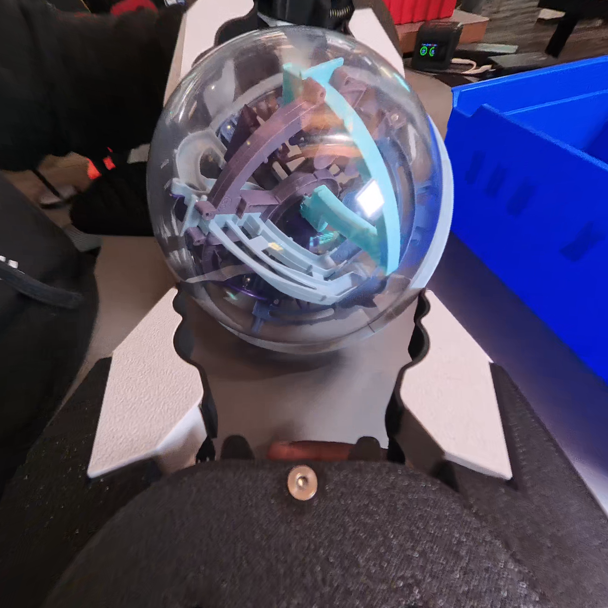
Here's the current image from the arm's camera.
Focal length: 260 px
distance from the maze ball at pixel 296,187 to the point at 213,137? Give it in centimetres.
Close to 4 centimeters.

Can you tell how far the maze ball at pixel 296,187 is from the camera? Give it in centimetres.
I'd say 10 centimeters.

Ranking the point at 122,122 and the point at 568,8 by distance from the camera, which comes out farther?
The point at 568,8, by depth.

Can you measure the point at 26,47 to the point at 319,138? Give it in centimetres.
Around 34 centimeters, point to point.

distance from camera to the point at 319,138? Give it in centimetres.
Approximately 10 centimeters.

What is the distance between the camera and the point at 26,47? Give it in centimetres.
Roughly 23 centimeters.

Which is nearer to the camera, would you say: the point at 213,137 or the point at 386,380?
The point at 213,137, by the look of it.

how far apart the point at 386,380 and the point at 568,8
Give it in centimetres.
They're about 233 centimeters apart.

